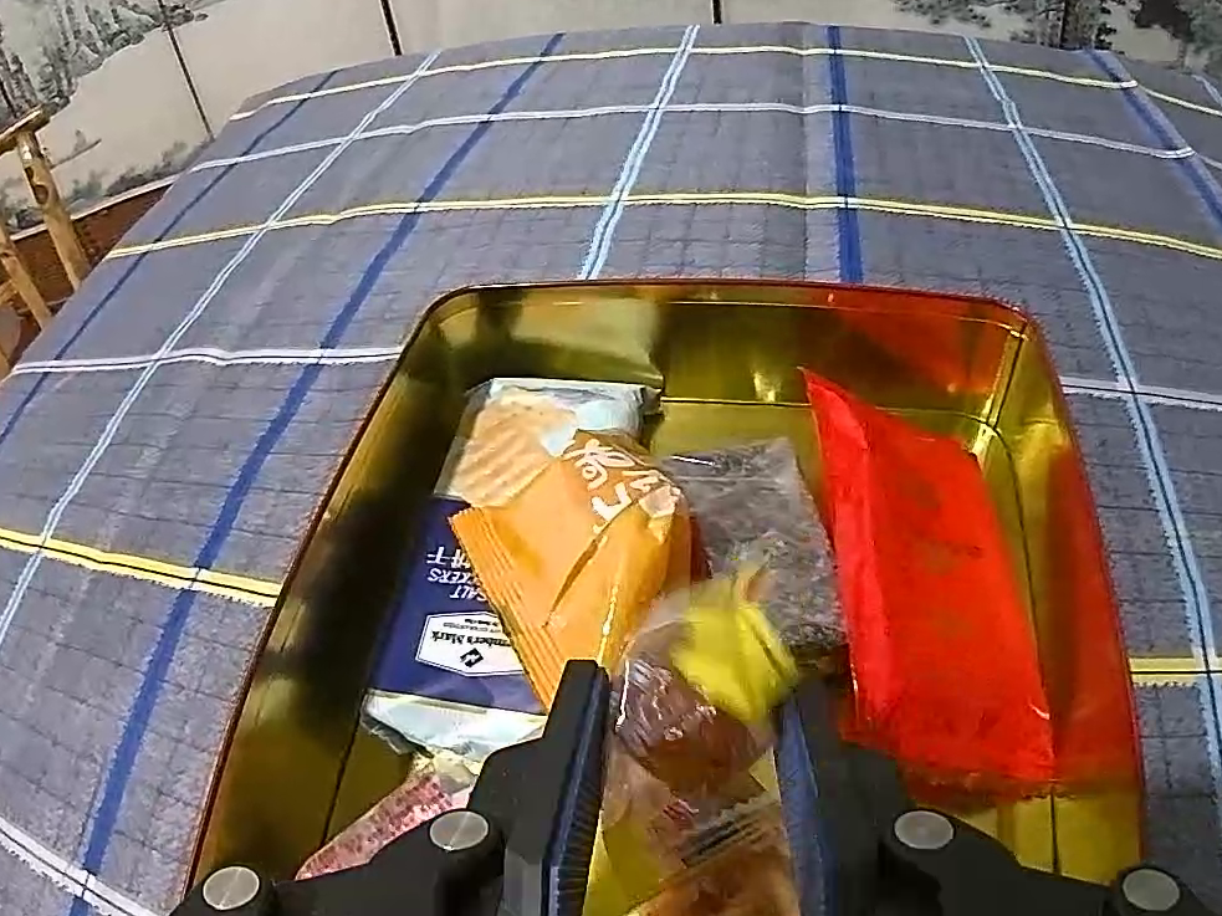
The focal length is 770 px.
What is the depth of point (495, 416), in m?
0.22
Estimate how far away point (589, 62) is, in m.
0.46
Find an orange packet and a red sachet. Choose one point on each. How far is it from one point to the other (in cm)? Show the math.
Orange packet: at (591, 540), depth ≈ 16.0 cm
Red sachet: at (944, 641), depth ≈ 15.6 cm
Gap across the image ≈ 7.8 cm
Depth gap = 16.0 - 15.6 = 0.4 cm
Total distance = √(gap across the image² + depth gap²) = √(7.8² + 0.4²) = 7.8 cm
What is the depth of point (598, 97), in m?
0.42
